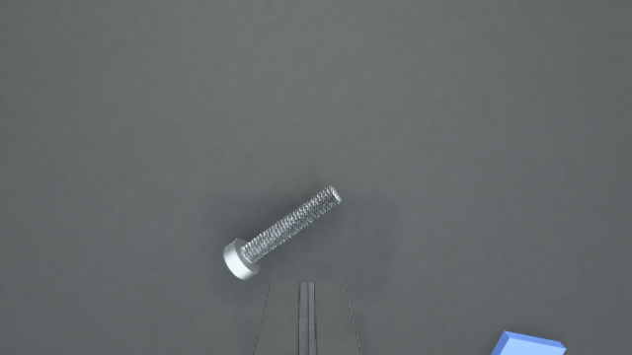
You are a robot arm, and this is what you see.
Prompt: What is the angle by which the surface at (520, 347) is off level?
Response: 0°.

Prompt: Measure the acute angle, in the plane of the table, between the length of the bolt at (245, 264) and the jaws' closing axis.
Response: 37°.

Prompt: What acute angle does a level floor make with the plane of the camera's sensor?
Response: 19°.

